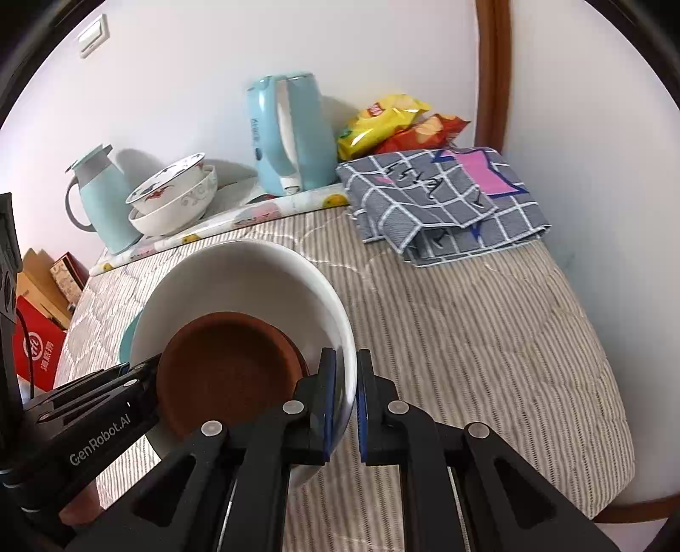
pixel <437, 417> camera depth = 7.8 inches
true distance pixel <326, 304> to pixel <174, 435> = 4.0 inches
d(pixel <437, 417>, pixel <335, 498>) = 4.4 inches
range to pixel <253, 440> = 2.4 inches
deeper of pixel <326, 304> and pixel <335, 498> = pixel <335, 498>
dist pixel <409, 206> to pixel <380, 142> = 8.2 inches
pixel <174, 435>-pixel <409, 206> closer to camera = pixel <174, 435>
